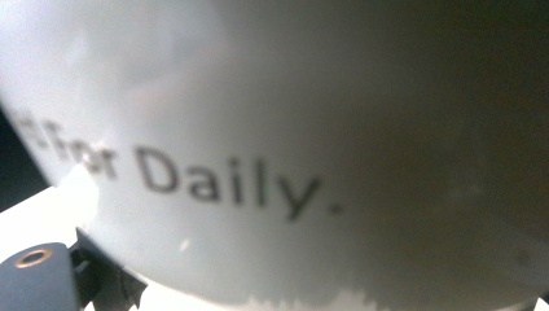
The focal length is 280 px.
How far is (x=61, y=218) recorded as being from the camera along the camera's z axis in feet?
1.372

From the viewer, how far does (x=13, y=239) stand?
38.3 cm

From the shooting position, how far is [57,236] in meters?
0.389
